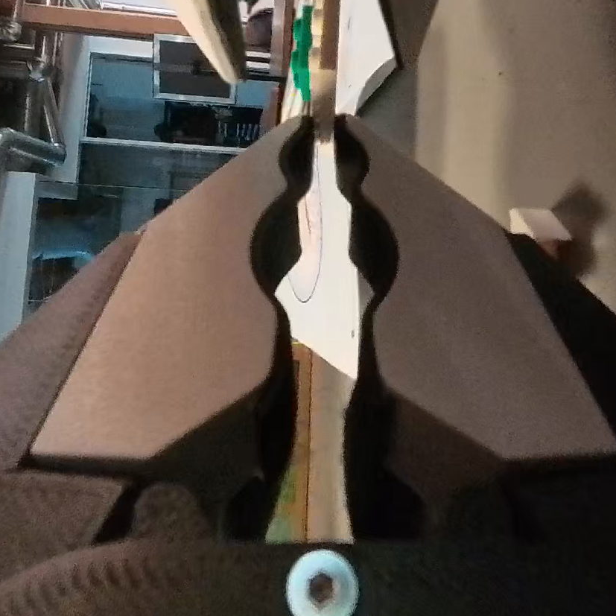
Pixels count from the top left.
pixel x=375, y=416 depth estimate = 8.0cm
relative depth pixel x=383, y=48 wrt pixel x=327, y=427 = -13.1cm
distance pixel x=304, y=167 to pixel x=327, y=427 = 25.8cm
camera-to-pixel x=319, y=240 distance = 25.5cm
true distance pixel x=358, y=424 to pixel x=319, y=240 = 17.7cm
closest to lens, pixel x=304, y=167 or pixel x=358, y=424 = pixel x=358, y=424
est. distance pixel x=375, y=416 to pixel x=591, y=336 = 3.0cm
